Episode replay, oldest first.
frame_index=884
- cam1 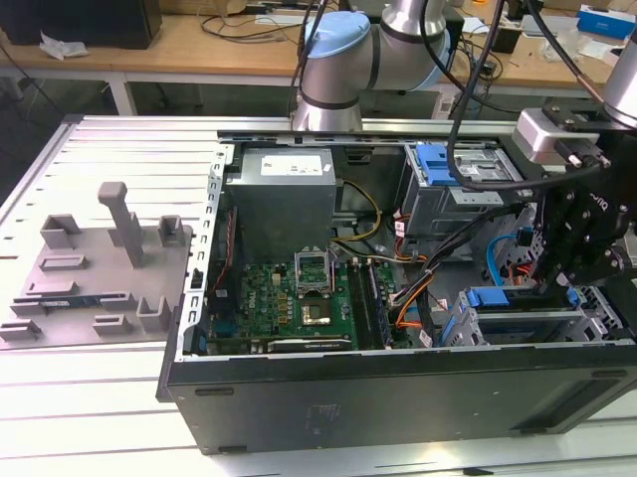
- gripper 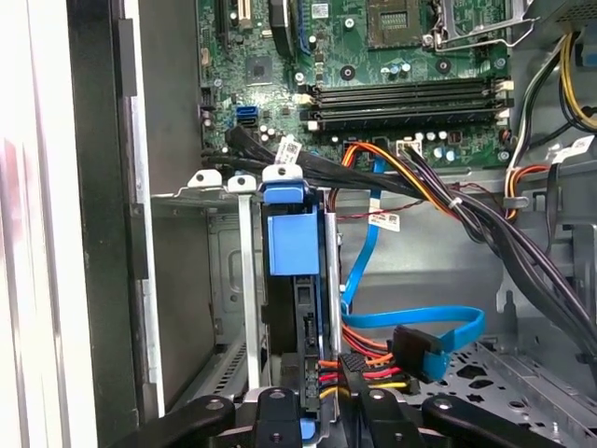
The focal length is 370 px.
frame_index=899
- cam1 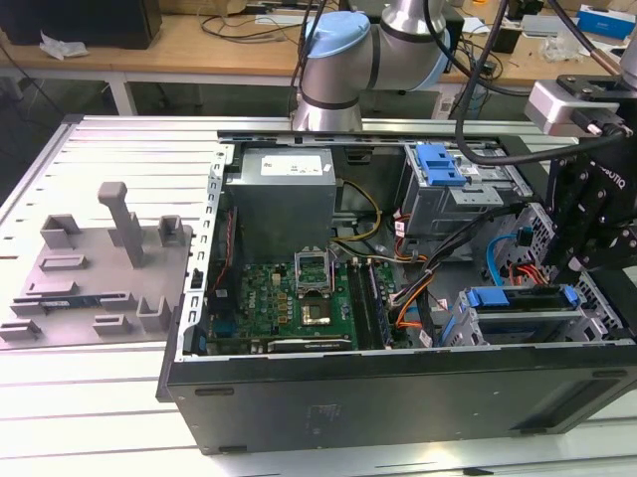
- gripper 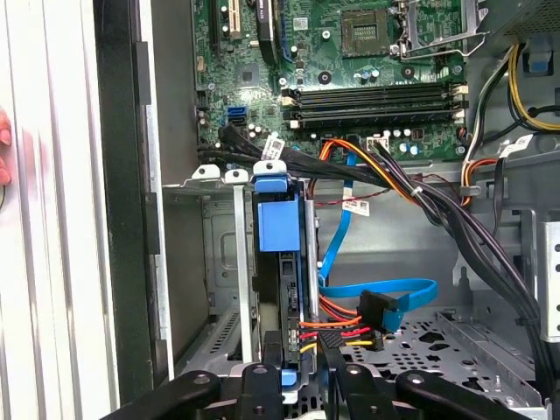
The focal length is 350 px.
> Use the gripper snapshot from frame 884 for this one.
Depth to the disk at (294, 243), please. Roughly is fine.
Looking through the camera, the disk at (294, 243) is about 6 inches away.
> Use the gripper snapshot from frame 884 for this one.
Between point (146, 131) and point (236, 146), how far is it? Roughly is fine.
From point (236, 146) to point (146, 131) it is 4 inches.
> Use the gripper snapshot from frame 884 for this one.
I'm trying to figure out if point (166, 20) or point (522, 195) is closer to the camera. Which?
For point (166, 20) versus point (522, 195), closer to the camera is point (166, 20).
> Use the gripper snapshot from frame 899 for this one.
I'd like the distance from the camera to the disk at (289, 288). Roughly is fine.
Along the camera's viewing axis, the disk at (289, 288) is 8 inches out.
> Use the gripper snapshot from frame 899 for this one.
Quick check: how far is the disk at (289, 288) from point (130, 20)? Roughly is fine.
The Euclidean distance from the disk at (289, 288) to point (130, 20) measures 6 inches.
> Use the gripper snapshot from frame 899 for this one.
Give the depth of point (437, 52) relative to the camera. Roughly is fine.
As far as I can tell, point (437, 52) is 12 inches from the camera.
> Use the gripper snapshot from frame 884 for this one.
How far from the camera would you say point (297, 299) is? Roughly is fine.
The image puts point (297, 299) at a depth of 7 inches.
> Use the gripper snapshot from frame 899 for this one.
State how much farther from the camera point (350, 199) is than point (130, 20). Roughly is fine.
Relative to point (130, 20), point (350, 199) is further back by 4 inches.
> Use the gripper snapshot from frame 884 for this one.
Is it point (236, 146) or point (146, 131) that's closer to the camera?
Between point (236, 146) and point (146, 131), the one closer to the camera is point (146, 131).
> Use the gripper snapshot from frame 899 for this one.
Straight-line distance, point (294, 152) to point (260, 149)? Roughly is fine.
The direct distance between point (294, 152) and point (260, 149) works out to 1 inch.
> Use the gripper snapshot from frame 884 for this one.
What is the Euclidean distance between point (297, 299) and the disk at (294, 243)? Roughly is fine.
distance from point (297, 299) to the disk at (294, 243) is roughly 1 inch
